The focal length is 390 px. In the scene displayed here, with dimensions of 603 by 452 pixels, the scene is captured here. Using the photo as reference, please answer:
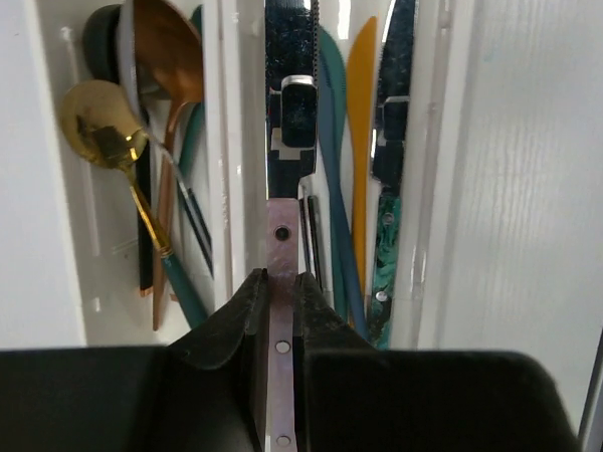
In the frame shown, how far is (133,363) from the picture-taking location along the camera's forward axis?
0.109 ft

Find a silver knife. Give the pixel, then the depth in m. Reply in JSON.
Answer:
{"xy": [282, 222], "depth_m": 0.131}

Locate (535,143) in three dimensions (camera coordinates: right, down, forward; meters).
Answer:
(0.116, -0.041, 0.195)

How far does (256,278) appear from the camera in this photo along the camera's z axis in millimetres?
130

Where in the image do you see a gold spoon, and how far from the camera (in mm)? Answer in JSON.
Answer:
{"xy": [97, 127], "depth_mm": 196}

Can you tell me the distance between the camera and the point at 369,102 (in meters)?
0.20

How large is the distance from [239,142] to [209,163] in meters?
0.02

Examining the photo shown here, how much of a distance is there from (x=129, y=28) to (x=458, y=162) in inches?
6.65

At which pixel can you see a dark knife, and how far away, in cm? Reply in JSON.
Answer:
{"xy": [393, 106], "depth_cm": 20.0}

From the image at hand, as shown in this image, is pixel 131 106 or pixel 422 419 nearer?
pixel 422 419

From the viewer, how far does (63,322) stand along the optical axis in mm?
304

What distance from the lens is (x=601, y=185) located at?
0.19 metres

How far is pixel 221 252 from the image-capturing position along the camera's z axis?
184mm

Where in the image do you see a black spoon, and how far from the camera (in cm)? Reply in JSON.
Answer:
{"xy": [102, 31], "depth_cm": 18.9}

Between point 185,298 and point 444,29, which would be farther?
point 185,298

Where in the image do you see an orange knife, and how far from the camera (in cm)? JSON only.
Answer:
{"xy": [360, 137], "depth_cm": 20.8}

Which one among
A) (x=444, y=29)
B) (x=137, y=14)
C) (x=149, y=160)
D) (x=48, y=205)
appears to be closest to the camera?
(x=137, y=14)

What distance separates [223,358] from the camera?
6.7cm

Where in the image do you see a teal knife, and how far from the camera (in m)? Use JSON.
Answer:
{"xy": [339, 94], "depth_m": 0.205}

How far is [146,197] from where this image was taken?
0.23m

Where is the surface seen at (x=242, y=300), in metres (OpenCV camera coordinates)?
(-0.016, 0.021, 0.108)

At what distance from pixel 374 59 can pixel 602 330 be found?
0.19 meters

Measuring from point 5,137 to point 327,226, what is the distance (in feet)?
0.77
